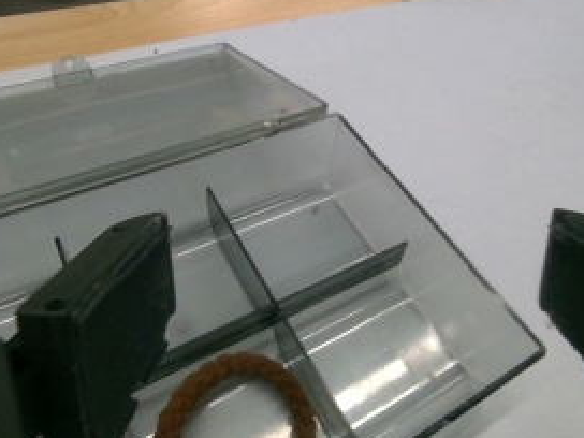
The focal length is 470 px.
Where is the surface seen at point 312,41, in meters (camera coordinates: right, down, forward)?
(0.014, -0.119, 0.310)

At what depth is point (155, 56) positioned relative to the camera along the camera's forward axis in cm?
27.3

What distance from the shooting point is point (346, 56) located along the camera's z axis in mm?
305

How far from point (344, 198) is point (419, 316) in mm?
63

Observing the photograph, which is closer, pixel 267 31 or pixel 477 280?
pixel 477 280

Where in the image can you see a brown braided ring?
(235, 411)

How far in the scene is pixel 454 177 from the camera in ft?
0.810

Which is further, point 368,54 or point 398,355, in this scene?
point 368,54

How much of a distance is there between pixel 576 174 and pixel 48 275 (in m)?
0.271

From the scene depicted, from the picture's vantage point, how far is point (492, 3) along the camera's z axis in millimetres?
376

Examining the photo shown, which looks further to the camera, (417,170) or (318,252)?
(417,170)

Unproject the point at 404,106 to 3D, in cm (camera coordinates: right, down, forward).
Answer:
(6.9, -6.8, 27.9)

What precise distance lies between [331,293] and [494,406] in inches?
2.93

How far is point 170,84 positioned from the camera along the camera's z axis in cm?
25.7

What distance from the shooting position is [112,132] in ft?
0.755

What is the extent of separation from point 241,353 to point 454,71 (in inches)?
9.39

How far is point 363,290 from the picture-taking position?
19.5cm

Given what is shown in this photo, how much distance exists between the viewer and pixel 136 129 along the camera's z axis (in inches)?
9.07
